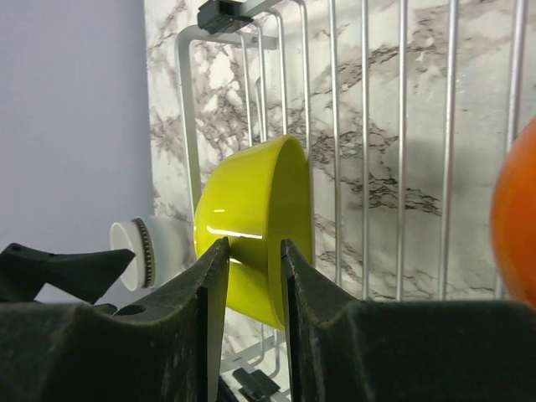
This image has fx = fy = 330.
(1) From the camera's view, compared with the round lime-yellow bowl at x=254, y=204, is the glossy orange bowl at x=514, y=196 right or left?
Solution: right
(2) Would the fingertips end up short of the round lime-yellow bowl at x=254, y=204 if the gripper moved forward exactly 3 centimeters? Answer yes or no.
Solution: no
